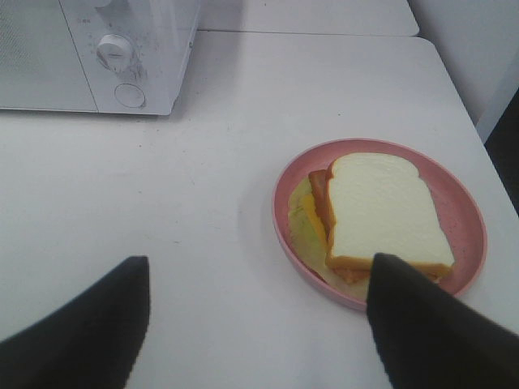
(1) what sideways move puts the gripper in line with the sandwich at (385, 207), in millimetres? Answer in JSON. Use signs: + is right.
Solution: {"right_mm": 125}
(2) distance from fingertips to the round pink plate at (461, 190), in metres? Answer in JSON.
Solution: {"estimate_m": 0.369}
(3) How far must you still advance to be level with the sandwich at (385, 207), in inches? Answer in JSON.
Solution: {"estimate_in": 9.7}
